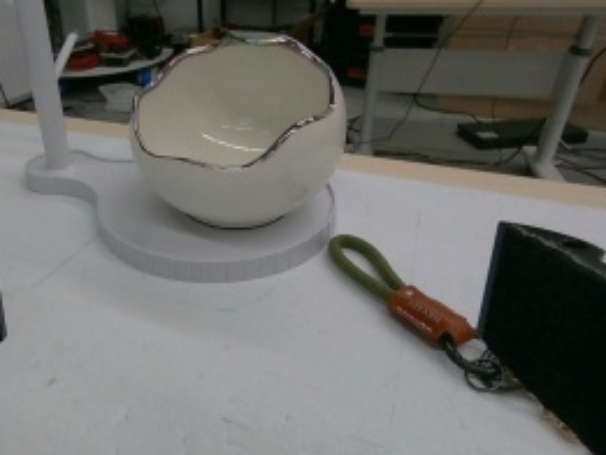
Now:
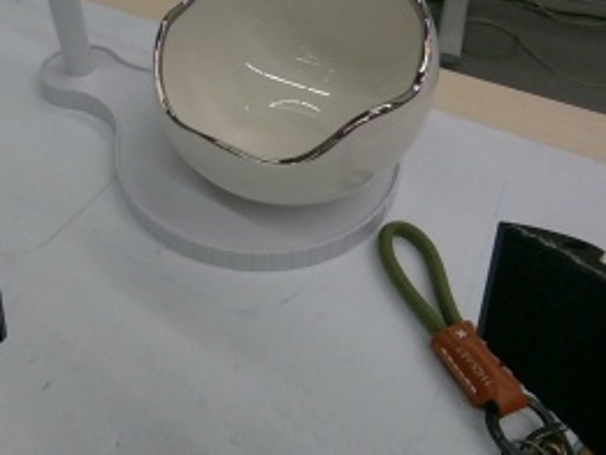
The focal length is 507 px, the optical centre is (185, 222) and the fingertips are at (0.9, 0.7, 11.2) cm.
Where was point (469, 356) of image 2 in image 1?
[420, 305]
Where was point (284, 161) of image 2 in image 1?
[241, 167]
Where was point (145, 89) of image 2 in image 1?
[119, 171]
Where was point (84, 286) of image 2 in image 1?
[80, 307]
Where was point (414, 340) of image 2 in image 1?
[374, 311]
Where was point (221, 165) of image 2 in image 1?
[193, 183]
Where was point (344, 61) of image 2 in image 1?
[274, 123]
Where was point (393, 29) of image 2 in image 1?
[304, 89]
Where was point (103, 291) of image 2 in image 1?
[97, 308]
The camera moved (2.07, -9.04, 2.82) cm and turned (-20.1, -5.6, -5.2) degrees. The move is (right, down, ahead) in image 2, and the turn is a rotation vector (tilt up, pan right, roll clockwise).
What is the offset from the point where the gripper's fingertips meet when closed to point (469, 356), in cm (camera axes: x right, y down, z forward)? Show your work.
In image 1: (420, 305)
Lens distortion: small
Corrected for the turn = (420, 305) rotated by (20.1, 5.6, 5.2) degrees = (482, 150)
Shift in y = 150 - 356 = -206 px
Pixels from centre = 150 - 222 = -72 px
Depth = (focal length * move down - pixels from centre * move ahead) / shift = (507 * (-9.04) - (-72) * 2.82) / (-206) = (-4583.28 - (-203.04)) / (-206) = -4380.24 / (-206) = 21.3 cm
Right of the camera: about 12.1 cm
Down from the camera: about 5.7 cm
Offset = (right, down, depth) - fingertips = (12.1, 5.7, 21.3) - (0.9, 0.7, 11.2) = (11.2, 5.0, 10.1) cm
Between the fingers? no
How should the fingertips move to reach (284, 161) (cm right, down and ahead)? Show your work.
In image 1: (241, 167)
Lens distortion: small
Corrected for the turn = (241, 167) rotated by (20.1, 5.6, 5.2) degrees = (315, -22)
Shift in y = -22 - 161 = -183 px
Pixels from centre = -22 - 222 = -244 px
Depth = (focal length * move down - pixels from centre * move ahead) / shift = (507 * (-9.04) - (-244) * 2.82) / (-183) = (-4583.28 - (-688.08)) / (-183) = -3895.2 / (-183) = 21.3 cm
Right of the camera = (x - centre x) * depth / focal length = (284 - 185) * 21.3 / 507 = 4.2 cm
Down from the camera = (y - centre y) * depth / focal length = (161 - 222) * 21.3 / 507 = -2.6 cm
Offset = (right, down, depth) - fingertips = (4.2, -2.6, 21.3) - (0.9, 0.7, 11.2) = (3.3, -3.3, 10.1) cm
Between the fingers? no
